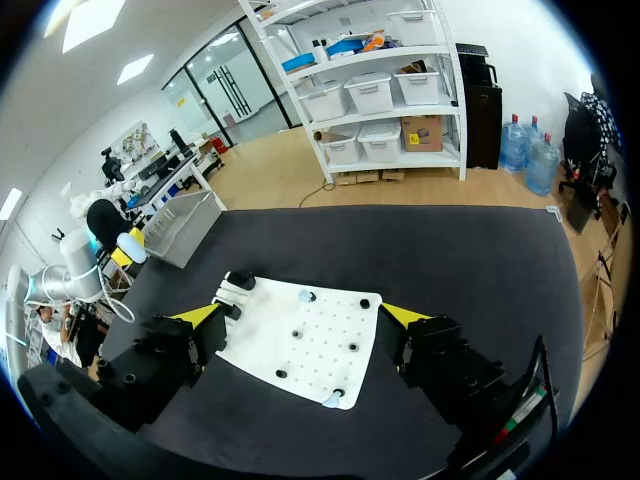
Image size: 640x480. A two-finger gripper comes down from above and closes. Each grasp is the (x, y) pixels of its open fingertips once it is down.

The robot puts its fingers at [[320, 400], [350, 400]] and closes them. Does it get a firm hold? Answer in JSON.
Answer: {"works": true}

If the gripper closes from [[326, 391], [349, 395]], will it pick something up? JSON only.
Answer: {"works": true}

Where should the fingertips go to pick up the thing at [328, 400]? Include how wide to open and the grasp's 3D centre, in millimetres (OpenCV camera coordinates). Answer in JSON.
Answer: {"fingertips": [[321, 394], [352, 399]], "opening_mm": 38, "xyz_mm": [34, 187, 186]}

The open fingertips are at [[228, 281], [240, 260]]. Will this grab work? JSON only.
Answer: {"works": false, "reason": "misses"}

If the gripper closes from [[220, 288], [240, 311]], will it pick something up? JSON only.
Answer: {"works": false, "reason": "misses"}

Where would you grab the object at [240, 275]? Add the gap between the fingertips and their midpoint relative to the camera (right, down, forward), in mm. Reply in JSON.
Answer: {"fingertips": [[235, 298], [254, 269]], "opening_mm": 64, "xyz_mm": [-111, 90, 360]}

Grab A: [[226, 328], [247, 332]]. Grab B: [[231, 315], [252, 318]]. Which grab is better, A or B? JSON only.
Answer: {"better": "B", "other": "misses"}

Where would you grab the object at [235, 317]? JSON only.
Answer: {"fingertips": [[232, 328], [247, 302]]}

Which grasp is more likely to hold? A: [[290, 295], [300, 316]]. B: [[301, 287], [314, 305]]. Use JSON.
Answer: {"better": "B", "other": "misses"}

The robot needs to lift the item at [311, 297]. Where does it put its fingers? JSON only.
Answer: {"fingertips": [[303, 305], [310, 285]]}

